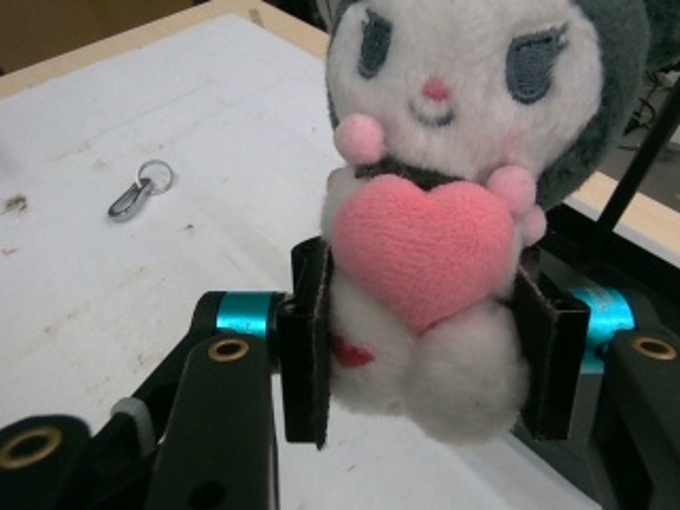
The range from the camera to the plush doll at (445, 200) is 7.9 cm.
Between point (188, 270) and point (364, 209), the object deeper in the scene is point (188, 270).
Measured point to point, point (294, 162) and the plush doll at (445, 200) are 35.2 cm apart.
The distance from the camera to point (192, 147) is 43.9 cm.
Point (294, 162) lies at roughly 41.8 cm from the camera.
